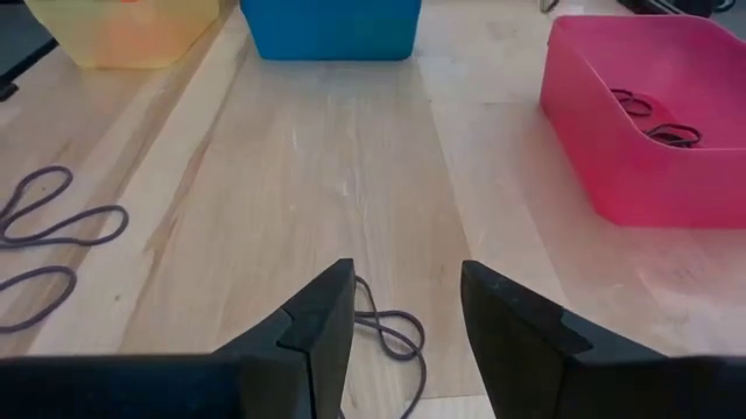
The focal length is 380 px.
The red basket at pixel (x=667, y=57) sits 36 centimetres from the gripper's fingertips.
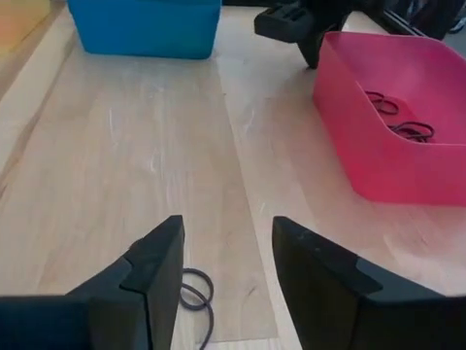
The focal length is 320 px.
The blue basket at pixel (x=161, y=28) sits 34 centimetres from the gripper's fingertips.
